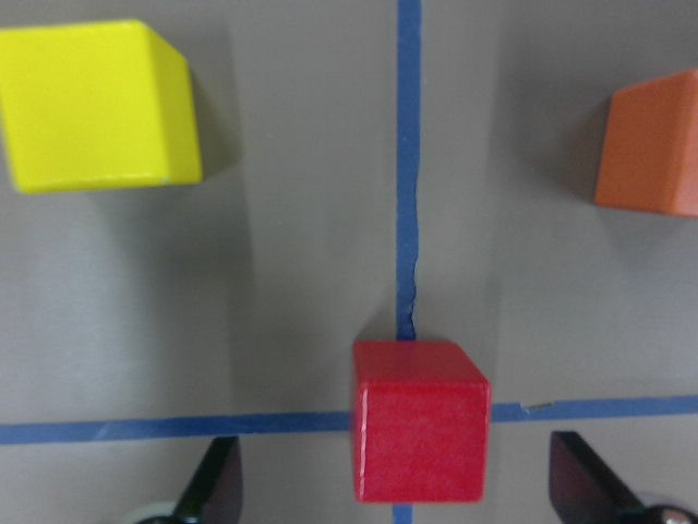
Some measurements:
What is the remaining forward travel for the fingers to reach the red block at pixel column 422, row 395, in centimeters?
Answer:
Approximately 2.3 centimeters.
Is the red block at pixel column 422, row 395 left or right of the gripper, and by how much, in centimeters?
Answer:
Right: 1.3 centimeters.
